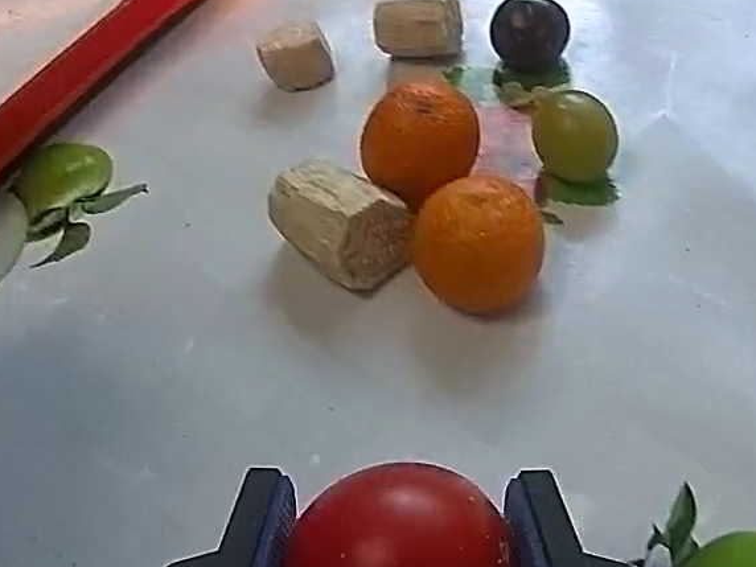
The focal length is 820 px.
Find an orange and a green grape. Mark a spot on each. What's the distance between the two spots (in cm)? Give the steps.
Orange: pixel (479, 241), depth ≈ 20.1 cm
Green grape: pixel (574, 128), depth ≈ 22.9 cm
Difference in the image plane ≈ 4.6 cm
Depth difference = 22.9 - 20.1 = 2.8 cm
Total distance = √(difference in the image plane² + depth difference²) = √(4.6² + 2.8²) = 5.4 cm
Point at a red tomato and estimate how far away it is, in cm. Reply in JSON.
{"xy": [398, 563], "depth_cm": 9.7}
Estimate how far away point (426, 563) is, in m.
0.10
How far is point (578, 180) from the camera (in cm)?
23.5
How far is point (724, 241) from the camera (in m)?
0.22
